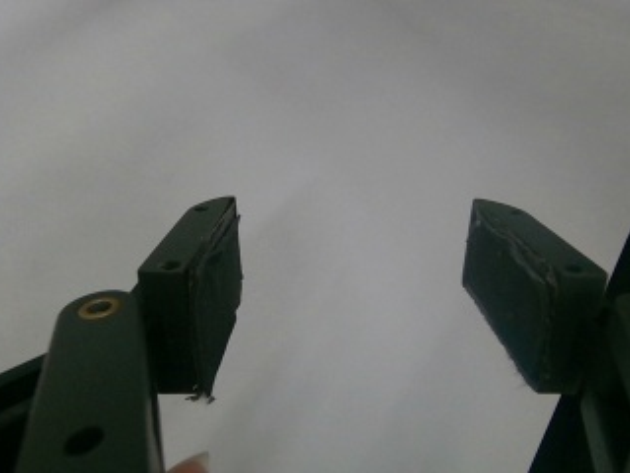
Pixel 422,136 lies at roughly 24 cm from the camera.
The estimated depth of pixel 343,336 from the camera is 19 cm.
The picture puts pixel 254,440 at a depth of 16 cm.
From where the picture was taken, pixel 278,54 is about 24 cm away.
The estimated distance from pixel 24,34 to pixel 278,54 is 13 cm.
